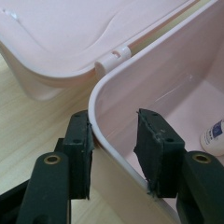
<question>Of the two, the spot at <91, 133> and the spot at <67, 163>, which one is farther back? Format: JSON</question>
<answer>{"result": "spot at <91, 133>"}</answer>
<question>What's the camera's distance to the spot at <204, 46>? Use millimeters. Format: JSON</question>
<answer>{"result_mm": 228}</answer>
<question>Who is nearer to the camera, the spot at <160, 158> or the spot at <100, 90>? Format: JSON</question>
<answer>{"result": "spot at <160, 158>"}</answer>
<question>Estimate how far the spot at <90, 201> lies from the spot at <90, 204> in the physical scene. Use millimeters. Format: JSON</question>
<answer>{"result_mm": 3}</answer>
